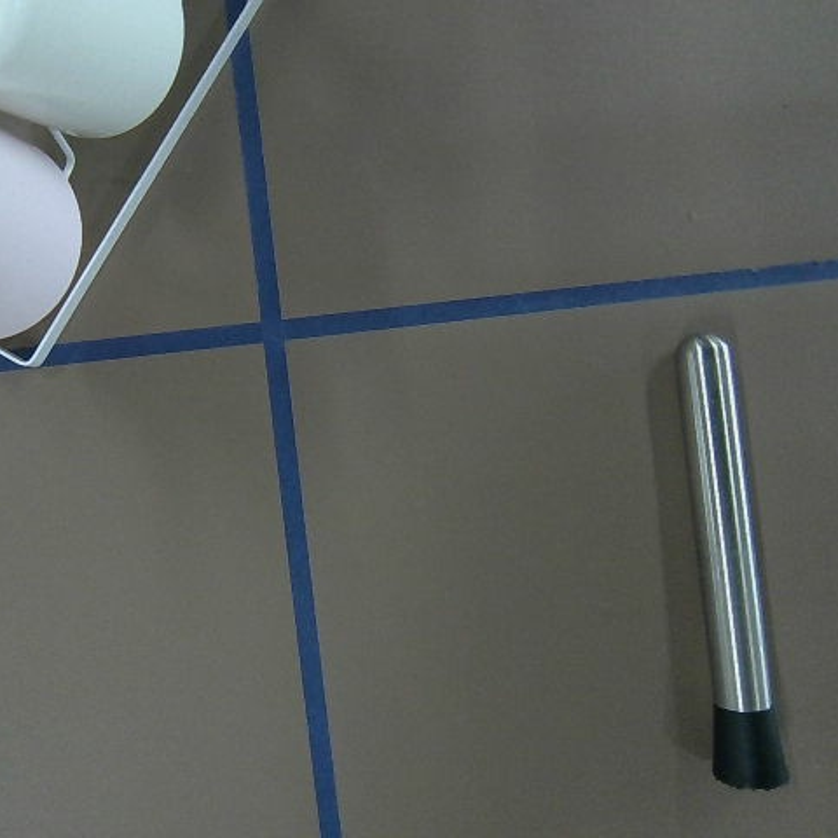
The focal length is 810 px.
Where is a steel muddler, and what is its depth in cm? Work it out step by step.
Location: (730, 559)
Edge pixels: (713, 336), (752, 788)
Size in the image = √((752 - 713)² + (788 - 336)²) = 454 px
True size ≈ 21.5 cm
Depth = focal length × true size / size in the image = 810 × 21.5 / 454 = 38.4 cm
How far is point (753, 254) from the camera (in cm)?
39.5
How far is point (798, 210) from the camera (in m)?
0.40
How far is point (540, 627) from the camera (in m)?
0.39
